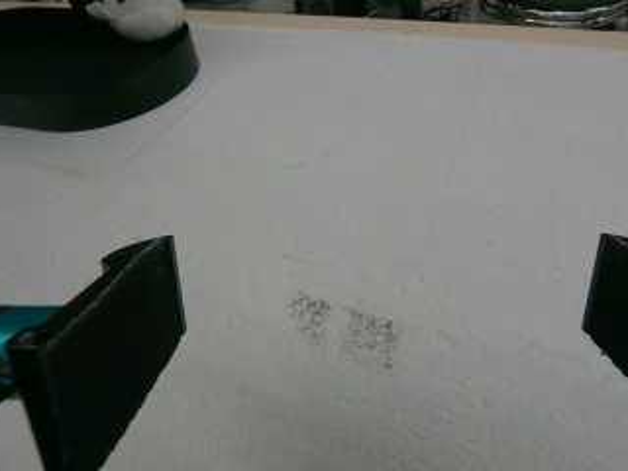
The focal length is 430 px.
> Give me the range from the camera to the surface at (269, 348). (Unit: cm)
17.6
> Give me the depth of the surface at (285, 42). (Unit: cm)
39.3
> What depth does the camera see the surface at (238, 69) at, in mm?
366
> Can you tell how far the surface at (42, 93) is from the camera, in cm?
37.2
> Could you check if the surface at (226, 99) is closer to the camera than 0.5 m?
yes
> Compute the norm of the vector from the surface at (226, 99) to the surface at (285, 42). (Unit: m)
0.104
